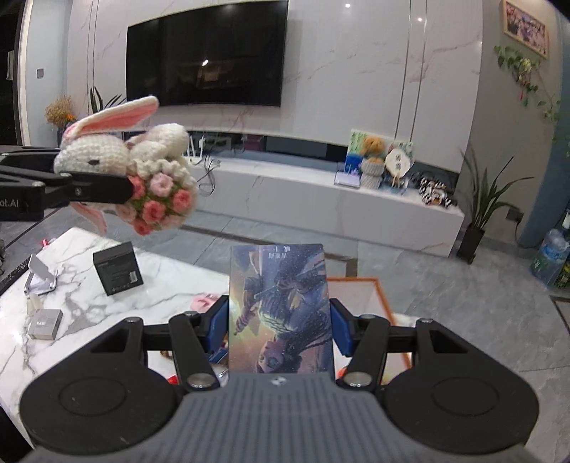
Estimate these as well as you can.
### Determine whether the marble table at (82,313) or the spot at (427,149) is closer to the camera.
the marble table at (82,313)

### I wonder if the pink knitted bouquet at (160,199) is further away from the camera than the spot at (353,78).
nope

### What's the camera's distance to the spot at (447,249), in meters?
1.452 m

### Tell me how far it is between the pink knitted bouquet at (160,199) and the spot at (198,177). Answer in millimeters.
1580 mm

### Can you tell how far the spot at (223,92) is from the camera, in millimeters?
1456 mm

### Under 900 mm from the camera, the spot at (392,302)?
nope

